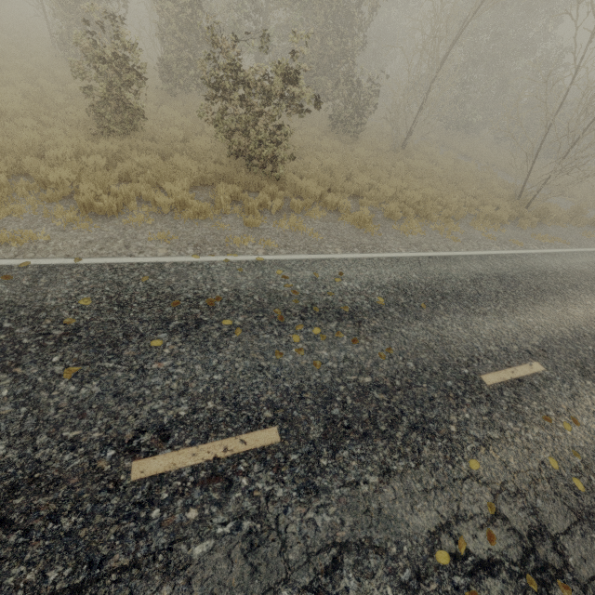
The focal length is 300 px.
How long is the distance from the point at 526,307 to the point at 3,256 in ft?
33.7

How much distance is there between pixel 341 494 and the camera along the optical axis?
3135 mm

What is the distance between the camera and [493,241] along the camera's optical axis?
33.0ft

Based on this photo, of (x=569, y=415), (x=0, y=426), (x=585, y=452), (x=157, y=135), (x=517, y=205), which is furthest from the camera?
(x=517, y=205)

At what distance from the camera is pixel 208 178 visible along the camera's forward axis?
29.2 ft

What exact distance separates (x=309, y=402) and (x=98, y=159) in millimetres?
7912

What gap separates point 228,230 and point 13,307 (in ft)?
13.5

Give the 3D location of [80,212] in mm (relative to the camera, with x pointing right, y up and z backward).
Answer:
(-4589, 1798, -6289)

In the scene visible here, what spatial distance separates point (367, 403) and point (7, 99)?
12.8 m

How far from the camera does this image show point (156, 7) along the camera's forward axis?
11.4 meters

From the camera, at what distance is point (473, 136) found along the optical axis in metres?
26.6

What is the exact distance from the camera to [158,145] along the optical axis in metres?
9.30

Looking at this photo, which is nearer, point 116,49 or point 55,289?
point 55,289

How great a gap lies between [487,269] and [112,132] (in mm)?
11309

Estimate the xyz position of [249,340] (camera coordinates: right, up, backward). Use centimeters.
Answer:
(-71, -64, -438)

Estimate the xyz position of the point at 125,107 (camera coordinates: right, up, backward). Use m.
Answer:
(-4.81, 5.33, -8.34)

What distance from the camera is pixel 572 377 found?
529 cm

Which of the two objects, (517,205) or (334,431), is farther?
(517,205)

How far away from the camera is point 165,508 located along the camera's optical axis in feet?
8.97

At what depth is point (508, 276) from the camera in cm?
783

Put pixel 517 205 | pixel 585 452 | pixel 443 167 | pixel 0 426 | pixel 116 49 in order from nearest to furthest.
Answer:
1. pixel 0 426
2. pixel 585 452
3. pixel 116 49
4. pixel 517 205
5. pixel 443 167

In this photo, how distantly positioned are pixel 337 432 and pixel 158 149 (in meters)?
10.3

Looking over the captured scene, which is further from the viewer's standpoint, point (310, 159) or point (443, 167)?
point (443, 167)
